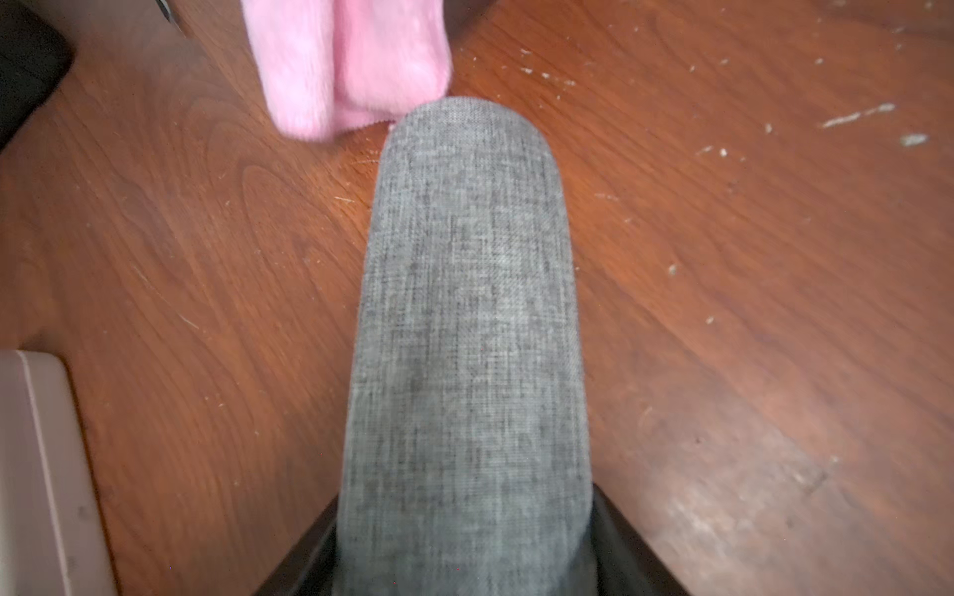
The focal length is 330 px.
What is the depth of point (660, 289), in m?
0.106
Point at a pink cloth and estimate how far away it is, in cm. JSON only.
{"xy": [353, 60], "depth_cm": 11.7}
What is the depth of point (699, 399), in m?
0.097
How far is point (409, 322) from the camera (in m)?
0.084
